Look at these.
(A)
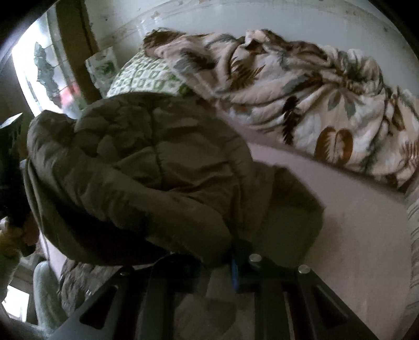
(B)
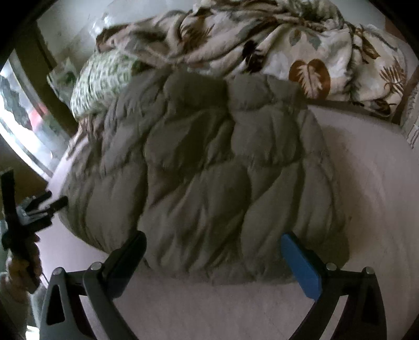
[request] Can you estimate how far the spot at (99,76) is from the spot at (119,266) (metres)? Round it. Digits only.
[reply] 0.66
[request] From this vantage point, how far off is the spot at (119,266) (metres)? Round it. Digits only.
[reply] 0.07
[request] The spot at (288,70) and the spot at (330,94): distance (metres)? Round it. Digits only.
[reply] 0.12
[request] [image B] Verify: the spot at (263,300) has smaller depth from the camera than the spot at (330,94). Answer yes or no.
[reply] yes
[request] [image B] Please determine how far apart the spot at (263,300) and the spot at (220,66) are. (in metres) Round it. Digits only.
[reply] 0.47
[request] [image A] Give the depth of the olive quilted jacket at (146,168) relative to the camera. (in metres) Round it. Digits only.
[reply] 0.09
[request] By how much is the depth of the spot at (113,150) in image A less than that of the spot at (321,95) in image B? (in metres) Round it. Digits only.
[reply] 0.20
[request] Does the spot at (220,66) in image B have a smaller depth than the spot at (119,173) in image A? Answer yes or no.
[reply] no
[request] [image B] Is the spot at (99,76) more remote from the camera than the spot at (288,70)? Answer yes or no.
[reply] yes
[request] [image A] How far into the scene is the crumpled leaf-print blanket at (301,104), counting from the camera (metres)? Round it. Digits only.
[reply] 0.34
